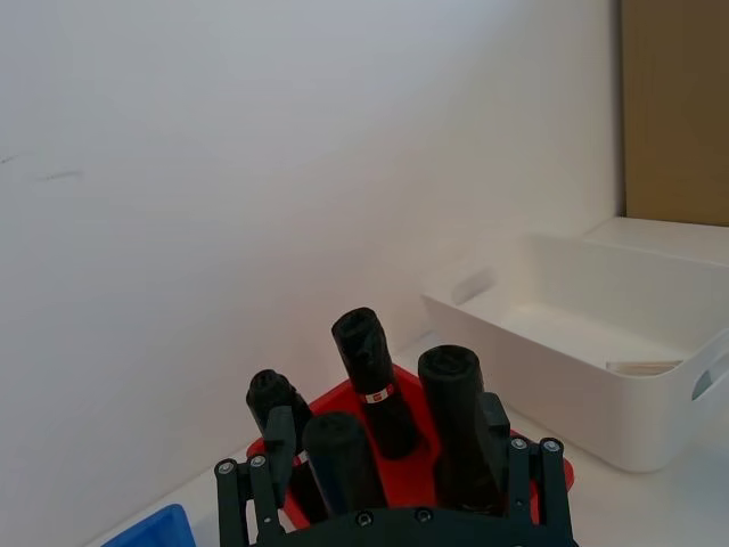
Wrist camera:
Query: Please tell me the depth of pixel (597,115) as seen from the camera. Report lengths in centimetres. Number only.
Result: 79.1
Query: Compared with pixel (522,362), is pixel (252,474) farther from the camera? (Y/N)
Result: N
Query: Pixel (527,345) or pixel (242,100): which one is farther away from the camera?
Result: pixel (242,100)
